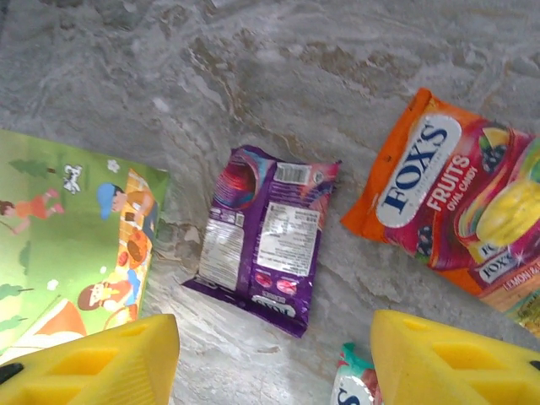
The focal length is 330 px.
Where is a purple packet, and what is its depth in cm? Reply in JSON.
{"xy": [271, 202], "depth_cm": 30.6}
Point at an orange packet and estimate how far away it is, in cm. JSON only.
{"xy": [450, 194], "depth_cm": 24.3}
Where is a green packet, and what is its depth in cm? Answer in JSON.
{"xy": [79, 210], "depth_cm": 28.9}
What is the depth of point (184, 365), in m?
0.357
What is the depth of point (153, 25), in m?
0.452
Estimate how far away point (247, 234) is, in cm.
31.3
